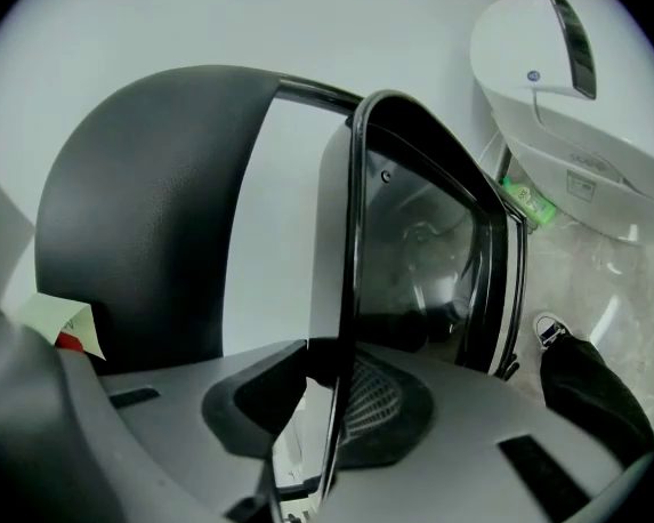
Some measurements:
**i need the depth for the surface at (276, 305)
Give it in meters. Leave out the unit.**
0.249

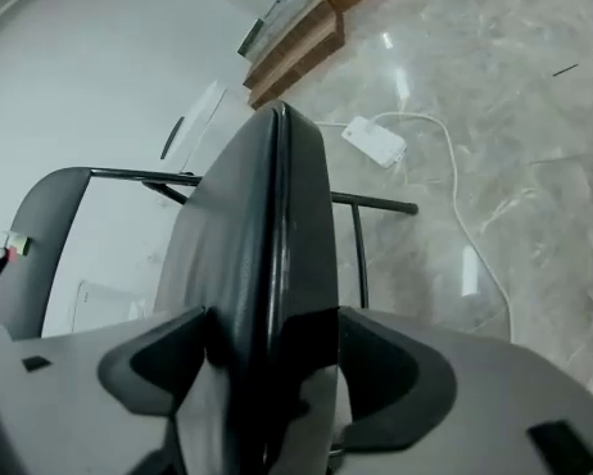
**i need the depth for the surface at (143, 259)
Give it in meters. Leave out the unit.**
1.008

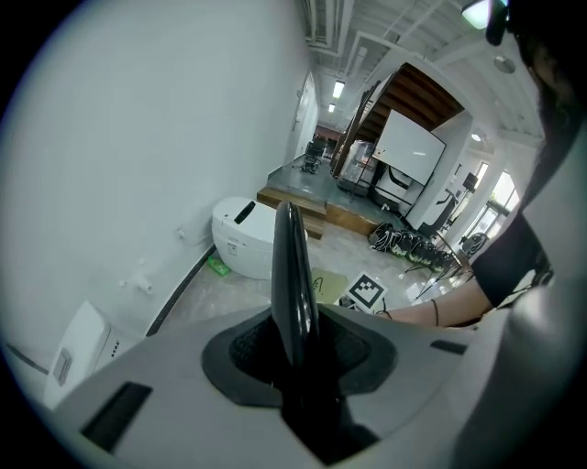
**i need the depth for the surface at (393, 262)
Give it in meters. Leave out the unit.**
1.846

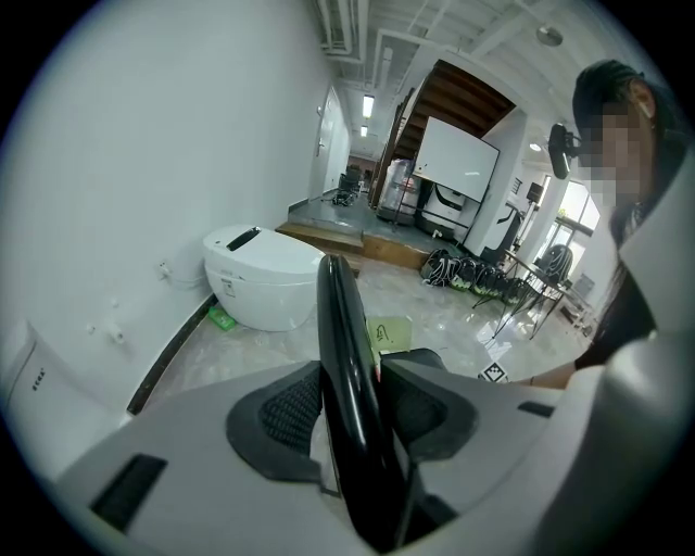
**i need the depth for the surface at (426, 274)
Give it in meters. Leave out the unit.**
1.886

